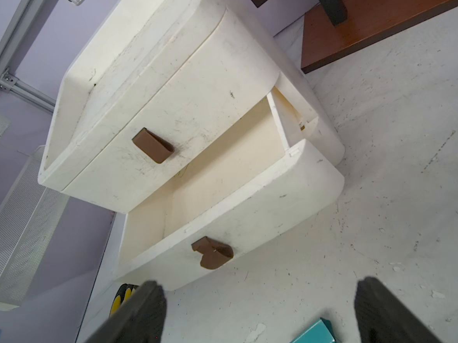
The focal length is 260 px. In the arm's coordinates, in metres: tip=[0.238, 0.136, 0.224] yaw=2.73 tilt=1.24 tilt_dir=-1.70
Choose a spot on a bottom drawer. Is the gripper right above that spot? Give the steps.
Bottom drawer: at (260, 181)
Where the gripper would land: (417, 339)
Gap right in the picture ≈ -0.053 m
Gap up in the picture ≈ 0.097 m
Picture right, in the arm's axes = (cos(yaw), sin(yaw)) = (cos(2.73), sin(2.73)) = (-0.916, 0.400)
Picture up, in the arm's axes = (-sin(yaw), cos(yaw)) = (-0.400, -0.916)
Move = gap right × picture right + gap up × picture up = -0.053 × (-0.916, 0.400) + 0.097 × (-0.400, -0.916) = (0.010, -0.110) m
New position = tip + move = (0.238, 0.136) + (0.010, -0.110) = (0.248, 0.026) m
Distance to move = √(0.010² + (-0.110)²) = 0.110 m
Lined up (within 0.02 m)? 0.110 ≥ 0.02, so no
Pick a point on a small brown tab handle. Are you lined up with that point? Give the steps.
Small brown tab handle: at (216, 252)
Where the gripper would land: (417, 339)
Gap right in the picture ≈ -0.126 m
Gap up in the picture ≈ 0.062 m
Picture right, in the arm's axes = (cos(yaw), sin(yaw)) = (cos(2.73), sin(2.73)) = (-0.916, 0.400)
Picture up, in the arm's axes = (-sin(yaw), cos(yaw)) = (-0.400, -0.916)
Move = gap right × picture right + gap up × picture up = -0.126 × (-0.916, 0.400) + 0.062 × (-0.400, -0.916) = (0.091, -0.107) m
New position = tip + move = (0.238, 0.136) + (0.091, -0.107) = (0.329, 0.029) m
Distance to move = √(0.091² + (-0.107)²) = 0.140 m
Lined up (within 0.02 m)? 0.140 ≥ 0.02, so no
